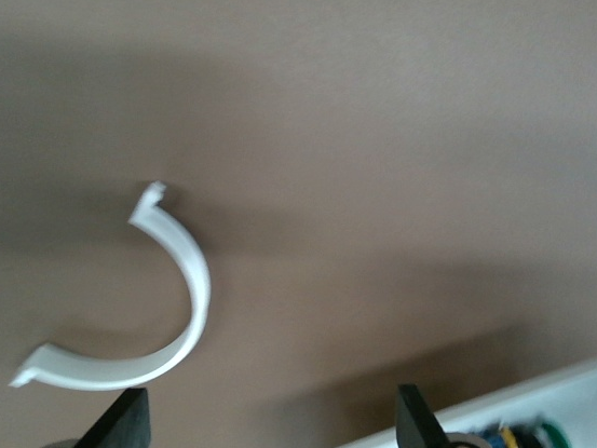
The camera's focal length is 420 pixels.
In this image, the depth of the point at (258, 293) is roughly 338 mm.
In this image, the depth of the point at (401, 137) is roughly 304 mm.
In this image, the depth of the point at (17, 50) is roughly 258 mm.
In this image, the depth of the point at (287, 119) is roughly 291 mm.
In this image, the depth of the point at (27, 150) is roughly 280 mm.
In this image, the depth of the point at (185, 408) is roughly 373 mm.
